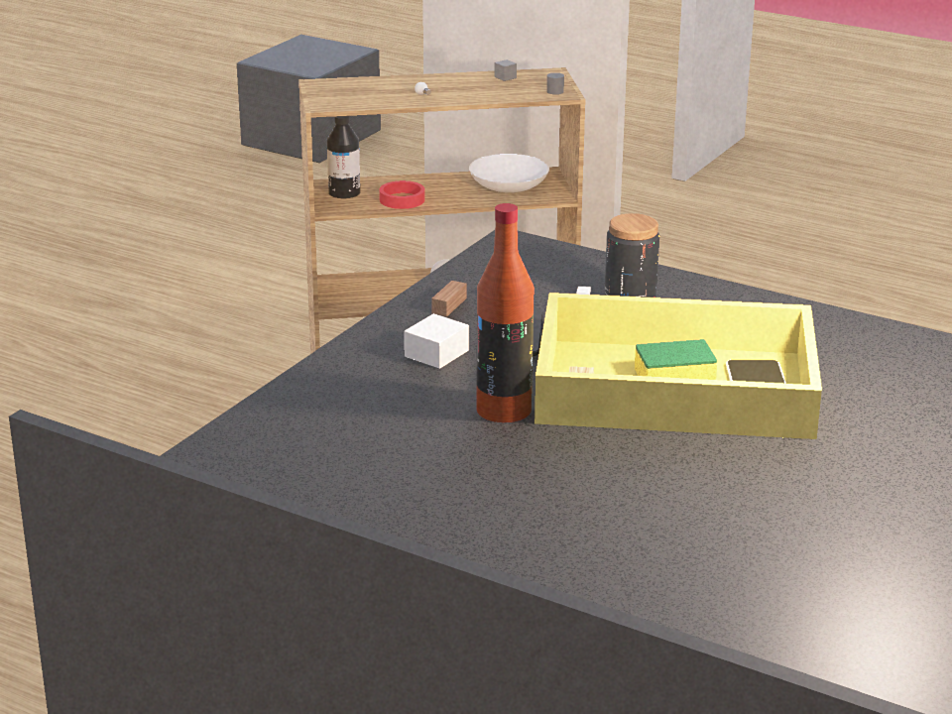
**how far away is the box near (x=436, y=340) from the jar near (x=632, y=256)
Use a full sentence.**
The straight-line distance between the jar near (x=632, y=256) and the box near (x=436, y=340) is 0.34m.

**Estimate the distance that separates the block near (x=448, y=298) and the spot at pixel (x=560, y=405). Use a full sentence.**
Measured point to point, the block near (x=448, y=298) and the spot at pixel (x=560, y=405) are 0.38m apart.

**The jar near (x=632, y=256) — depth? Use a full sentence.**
Along the camera's viewing axis, the jar near (x=632, y=256) is 2.73m out.

